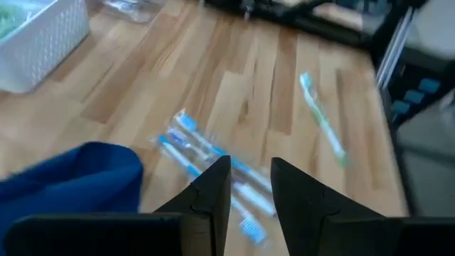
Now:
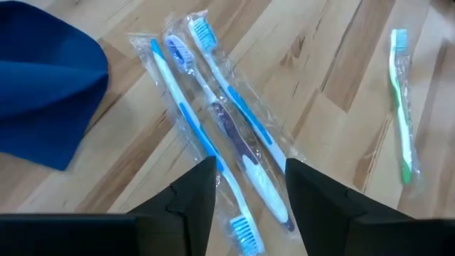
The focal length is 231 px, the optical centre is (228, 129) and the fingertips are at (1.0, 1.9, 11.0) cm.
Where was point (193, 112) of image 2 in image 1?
[197, 168]
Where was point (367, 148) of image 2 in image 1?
[311, 152]
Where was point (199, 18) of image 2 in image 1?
[182, 114]
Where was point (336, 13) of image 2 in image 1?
[262, 78]
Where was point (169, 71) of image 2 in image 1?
[175, 150]
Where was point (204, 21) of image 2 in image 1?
[185, 115]
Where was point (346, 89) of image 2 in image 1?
[284, 121]
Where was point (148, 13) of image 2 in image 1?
[152, 121]
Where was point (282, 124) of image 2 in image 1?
[252, 156]
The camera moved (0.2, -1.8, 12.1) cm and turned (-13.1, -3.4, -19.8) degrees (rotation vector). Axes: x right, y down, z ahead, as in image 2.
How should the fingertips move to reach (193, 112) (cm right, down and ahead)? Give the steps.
Same point in image 1: (197, 168)
Lens distortion: small
Corrected for the turn = (197, 168) rotated by (13.1, 3.4, 19.8) degrees = (209, 105)
Parallax in x = 209 - 193 = 16 px
Pixels from centre = 209 - 228 = -19 px
Depth = (focal length * move right - pixels from centre * move ahead) / parallax = (231 * 0.2 - (-19) * 12.1) / 16 = (46.2 - (-229.9)) / 16 = 276.1 / 16 = 17.3 cm
Right of the camera = (x - centre x) * depth / focal length = (193 - 228) * 17.3 / 231 = -2.6 cm
Down from the camera = (y - centre y) * depth / focal length = (112 - 129) * 17.3 / 231 = -1.3 cm
Offset = (right, down, depth) - fingertips = (-2.6, -1.3, 17.3) - (1.0, 1.9, 11.0) = (-3.6, -3.2, 6.3) cm
Would closing now pinch that exact spot? no
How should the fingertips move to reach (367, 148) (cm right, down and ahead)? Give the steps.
Same point in image 1: (311, 152)
Lens distortion: small
Corrected for the turn = (311, 152) rotated by (13.1, 3.4, 19.8) degrees = (322, 130)
Parallax in x = 322 - 367 = -45 px
Pixels from centre = 322 - 228 = 94 px
Depth = (focal length * move right - pixels from centre * move ahead) / parallax = (231 * 0.2 - 94 * 12.1) / (-45) = (46.2 - 1137.4) / (-45) = -1091.2 / (-45) = 24.2 cm
Right of the camera = (x - centre x) * depth / focal length = (367 - 228) * 24.2 / 231 = 14.6 cm
Down from the camera = (y - centre y) * depth / focal length = (148 - 129) * 24.2 / 231 = 2.0 cm
Offset = (right, down, depth) - fingertips = (14.6, 2.0, 24.2) - (1.0, 1.9, 11.0) = (13.6, 0.1, 13.2) cm
Would closing now pinch that exact spot? no
